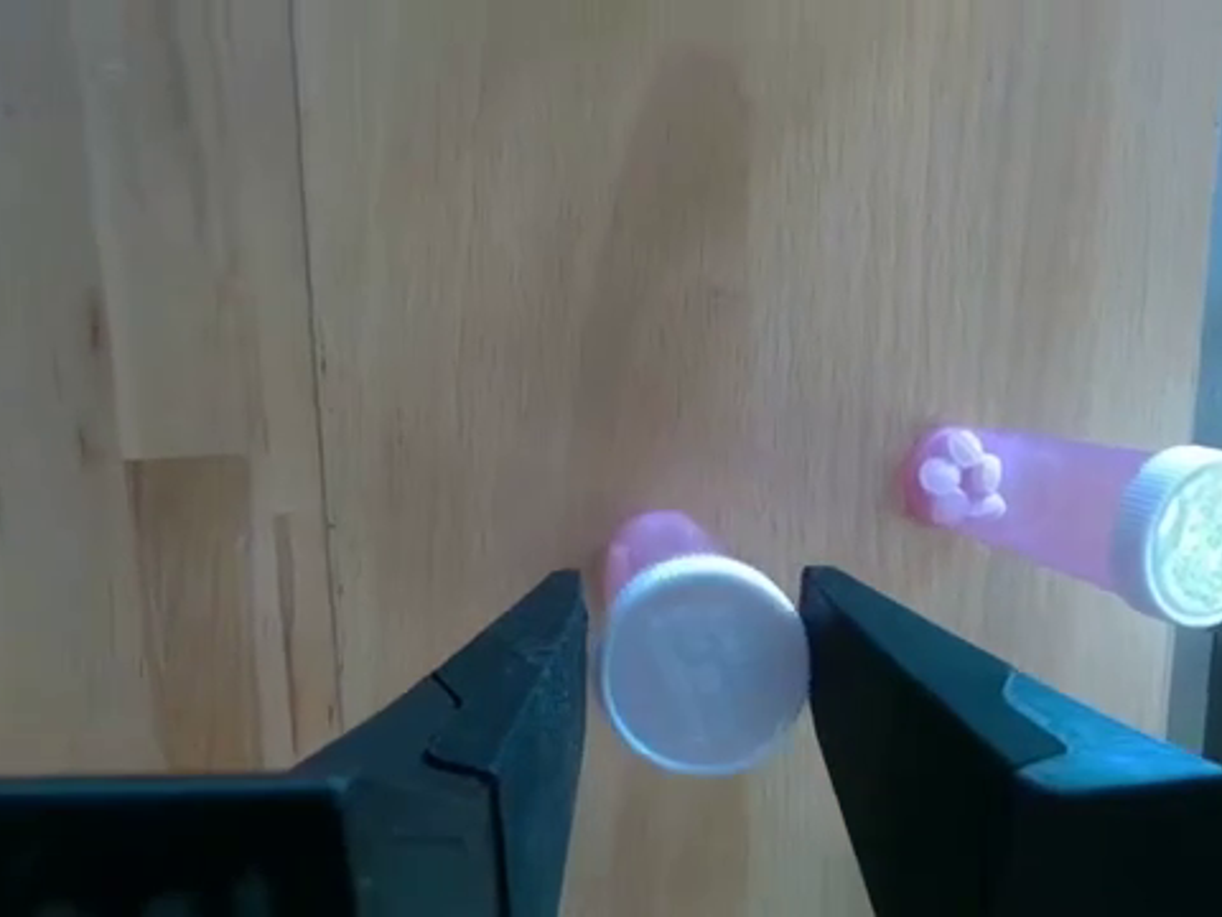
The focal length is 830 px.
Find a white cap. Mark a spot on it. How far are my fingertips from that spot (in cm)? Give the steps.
Where the fingertips would meet: at (710, 603), depth: about 10.9 cm
White cap: at (703, 645), depth: about 9.8 cm
Ahead = object depth - fingertip depth = 9.8 - 10.9 = -1.1 cm
Right of the fingertips: about -0.2 cm
Down from the fingertips: about 0.3 cm
Total distance = sqrt(ahead^2 + right^2 + down^2) = sqrt((-1.1)^2 + (-0.2)^2 + 0.3^2) = 1.2 cm
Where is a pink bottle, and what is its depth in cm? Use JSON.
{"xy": [1157, 523], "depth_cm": 11.7}
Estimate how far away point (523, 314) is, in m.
0.149
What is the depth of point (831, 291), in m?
0.165
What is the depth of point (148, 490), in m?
0.270
